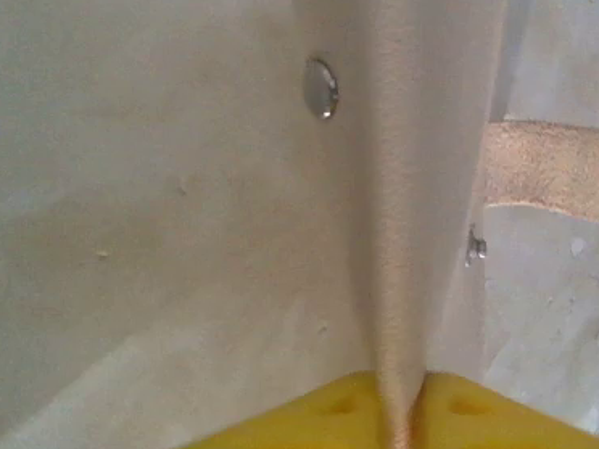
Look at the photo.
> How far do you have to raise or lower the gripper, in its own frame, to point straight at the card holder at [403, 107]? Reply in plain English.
The up/down offset of the card holder at [403, 107] from the tool axis, in the end effector's frame, is 0.044 meters up.
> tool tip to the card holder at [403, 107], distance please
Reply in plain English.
The distance separating the card holder at [403, 107] from the fingertips is 0.045 meters.
